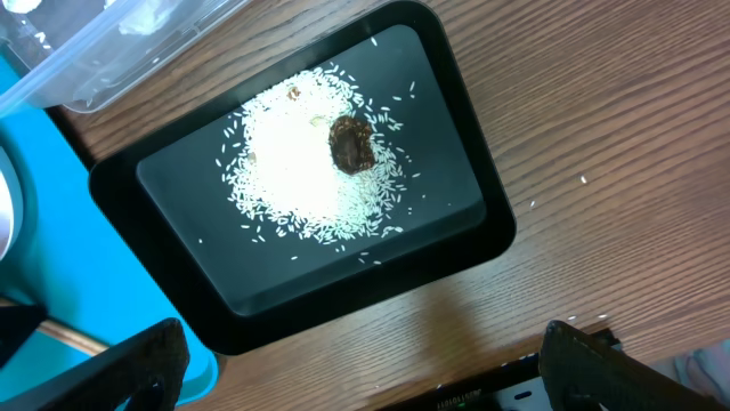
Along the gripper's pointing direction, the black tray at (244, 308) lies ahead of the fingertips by 20.1 cm.
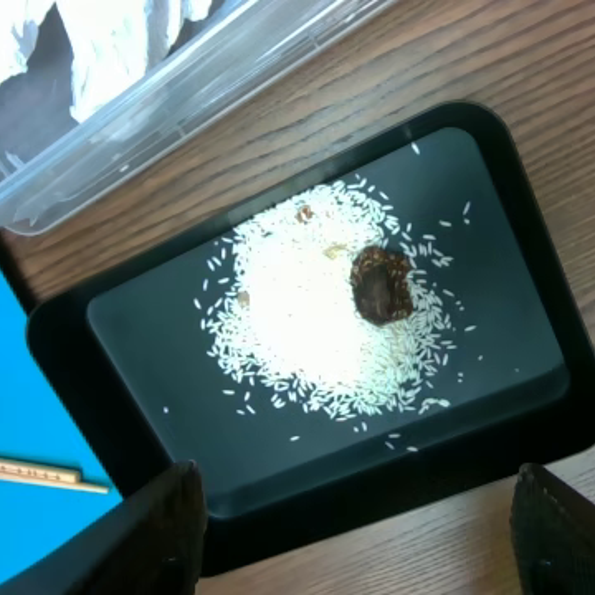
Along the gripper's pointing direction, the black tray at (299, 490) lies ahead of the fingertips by 18.8 cm.
